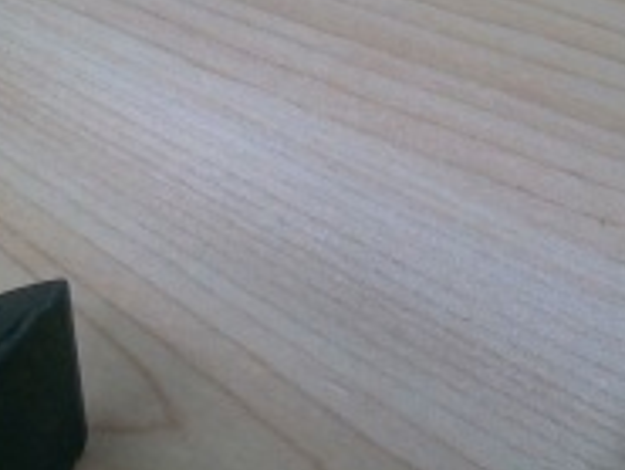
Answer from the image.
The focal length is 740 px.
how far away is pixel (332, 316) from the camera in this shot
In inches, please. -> 4.2 in from the camera.
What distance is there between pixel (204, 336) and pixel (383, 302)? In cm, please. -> Best guess: 2.6 cm.
